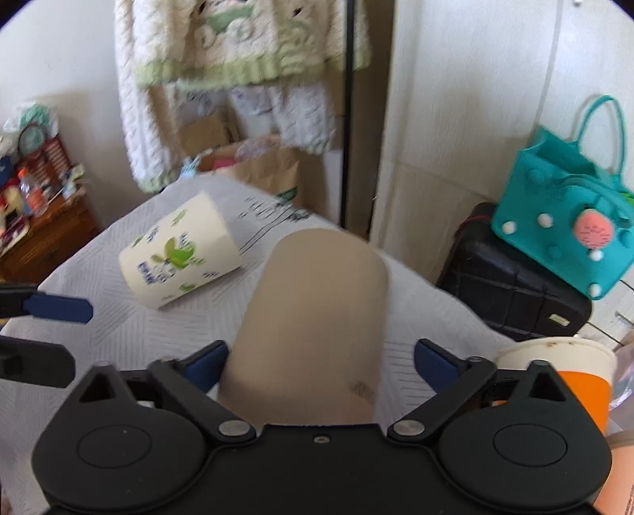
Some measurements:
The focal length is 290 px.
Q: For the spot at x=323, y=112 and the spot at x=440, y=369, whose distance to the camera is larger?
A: The spot at x=323, y=112.
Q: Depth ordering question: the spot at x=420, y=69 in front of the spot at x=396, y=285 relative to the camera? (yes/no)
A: No.
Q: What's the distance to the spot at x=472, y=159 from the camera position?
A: 23.1in.
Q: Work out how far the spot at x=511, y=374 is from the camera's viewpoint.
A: 3.0in.
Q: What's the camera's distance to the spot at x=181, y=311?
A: 8.1in.
